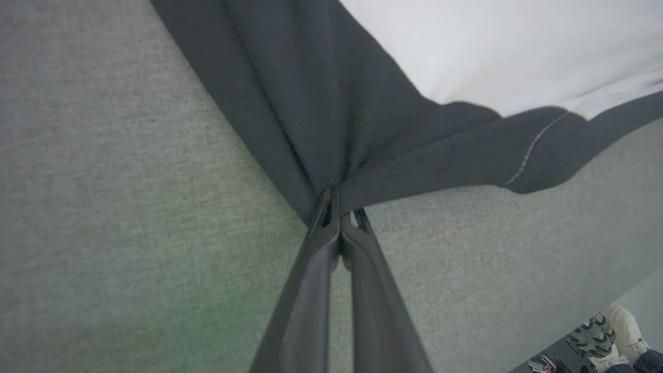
**Question:** Tell me the distance between the black cloth @ (321,114) and the point at (218,234).
**Answer:** About 6.7 cm

**Question:** Tell me the distance between the point at (148,172) and the point at (273,106).
**Answer:** About 5.5 cm

**Question:** Tell me the distance between the point at (523,88) and the point at (407,205).
**Answer:** About 10.4 cm

**Question:** Tell me the distance between the point at (550,168) and the point at (539,315).
**Answer:** About 9.0 cm

**Question:** the depth at the black cloth @ (321,114)?
**Answer:** About 11.4 cm

**Question:** what is distance of the point at (273,106) to the camera
**Answer:** About 11.0 cm

**Question:** Would you say the point at (218,234) lies more than 30 cm from where the camera is? Write 1 for yes and 0 for no.
**Answer:** 0

**Question:** Need to know if the point at (148,172) is further from the camera than the point at (523,88). Write 1 for yes and 0 for no.
**Answer:** 0

